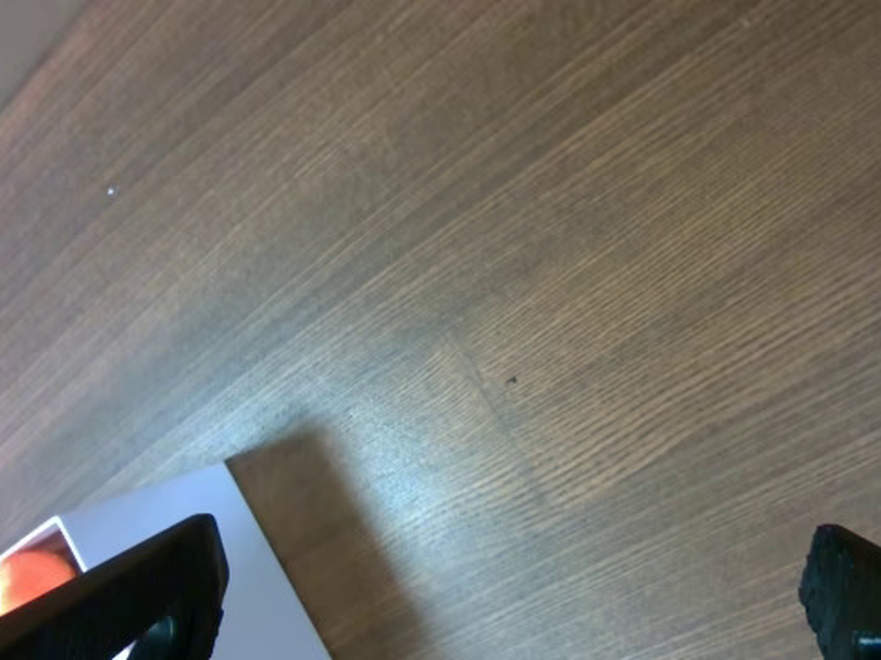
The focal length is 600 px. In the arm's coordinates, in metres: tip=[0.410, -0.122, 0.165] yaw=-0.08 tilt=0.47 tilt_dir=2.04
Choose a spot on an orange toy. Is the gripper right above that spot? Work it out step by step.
Orange toy: at (35, 571)
Going straight down, the gripper lands at: (630, 394)
Error right in the image ≈ -0.258 m
Error up in the image ≈ -0.082 m
Image right, in the arm's axes = (cos(yaw), sin(yaw)) = (cos(-0.08), sin(-0.08)) = (0.997, -0.080)
Image up, in the arm's axes = (-sin(yaw), cos(yaw)) = (0.080, 0.997)
Move = error right * image right + error up * image up = -0.258 * (0.997, -0.080) + (-0.082) * (0.080, 0.997) = (-0.264, -0.061) m
Target = tip + move = (0.410, -0.122) + (-0.264, -0.061) = (0.146, -0.183) m
Length of the move = sqrt((-0.264)^2 + (-0.061)^2) = 0.271 m
Lined up (within 0.02 m)? 0.271 >= 0.02, so no
